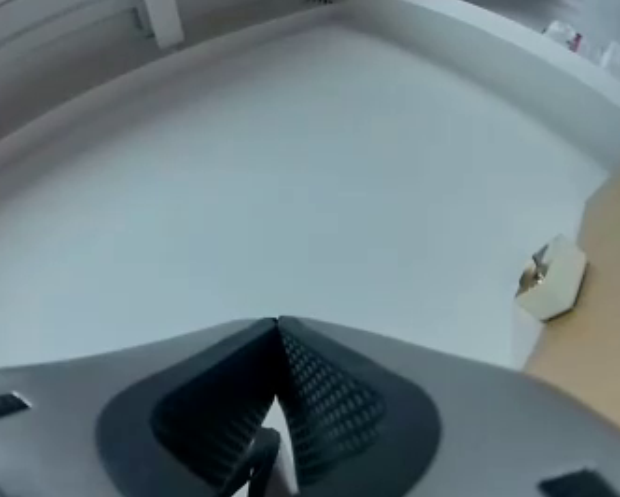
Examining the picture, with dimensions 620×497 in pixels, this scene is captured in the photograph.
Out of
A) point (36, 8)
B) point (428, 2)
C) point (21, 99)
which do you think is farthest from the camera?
point (428, 2)

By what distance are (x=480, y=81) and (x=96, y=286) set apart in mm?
1857

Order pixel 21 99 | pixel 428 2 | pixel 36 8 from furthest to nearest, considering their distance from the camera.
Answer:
pixel 428 2 > pixel 21 99 > pixel 36 8

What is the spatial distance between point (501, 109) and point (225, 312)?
1.423 m

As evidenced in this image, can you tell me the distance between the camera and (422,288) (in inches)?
28.30

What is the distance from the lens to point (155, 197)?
0.803m

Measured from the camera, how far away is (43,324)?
60.7 centimetres

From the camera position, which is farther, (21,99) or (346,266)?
(21,99)

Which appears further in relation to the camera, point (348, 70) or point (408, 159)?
point (348, 70)

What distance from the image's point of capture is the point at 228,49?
1180 mm

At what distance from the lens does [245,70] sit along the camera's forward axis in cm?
113.7

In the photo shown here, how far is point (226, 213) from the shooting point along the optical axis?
79.1 centimetres

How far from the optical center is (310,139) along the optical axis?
3.093 feet

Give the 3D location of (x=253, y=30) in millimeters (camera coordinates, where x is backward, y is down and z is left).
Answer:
(-1184, -1132, 287)

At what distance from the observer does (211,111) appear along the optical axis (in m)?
0.994

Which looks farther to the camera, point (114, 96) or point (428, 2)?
point (428, 2)

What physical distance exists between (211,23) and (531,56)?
1.714 metres

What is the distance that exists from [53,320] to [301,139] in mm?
958

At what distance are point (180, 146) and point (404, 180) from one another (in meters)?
0.783

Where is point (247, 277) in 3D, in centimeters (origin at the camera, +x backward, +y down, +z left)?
(-71.5, 7.6, 15.5)

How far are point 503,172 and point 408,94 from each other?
0.527 m

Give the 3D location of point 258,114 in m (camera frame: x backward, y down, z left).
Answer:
(-0.993, -0.508, 0.195)

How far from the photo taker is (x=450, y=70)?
1.245 m
